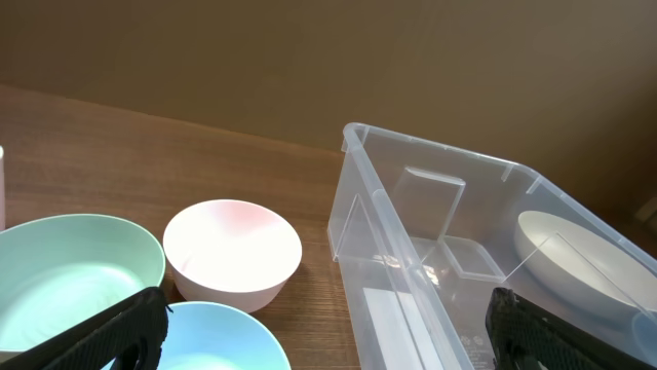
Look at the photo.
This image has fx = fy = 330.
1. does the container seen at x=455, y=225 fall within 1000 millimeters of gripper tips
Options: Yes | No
Yes
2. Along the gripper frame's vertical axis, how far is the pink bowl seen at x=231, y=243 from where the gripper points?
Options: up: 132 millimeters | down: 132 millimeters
down: 132 millimeters
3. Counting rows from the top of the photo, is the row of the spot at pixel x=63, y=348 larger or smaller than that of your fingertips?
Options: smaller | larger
larger
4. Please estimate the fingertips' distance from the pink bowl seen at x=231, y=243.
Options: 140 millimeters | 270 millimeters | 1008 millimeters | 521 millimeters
270 millimeters
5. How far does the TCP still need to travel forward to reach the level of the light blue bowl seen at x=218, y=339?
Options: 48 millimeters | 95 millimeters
95 millimeters
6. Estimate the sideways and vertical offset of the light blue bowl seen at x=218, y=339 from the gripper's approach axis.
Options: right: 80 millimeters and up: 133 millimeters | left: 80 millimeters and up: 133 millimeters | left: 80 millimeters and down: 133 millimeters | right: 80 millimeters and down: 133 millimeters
left: 80 millimeters and down: 133 millimeters
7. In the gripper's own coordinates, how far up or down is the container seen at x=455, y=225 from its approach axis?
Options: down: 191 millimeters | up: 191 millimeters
down: 191 millimeters
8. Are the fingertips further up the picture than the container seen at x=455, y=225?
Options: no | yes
no
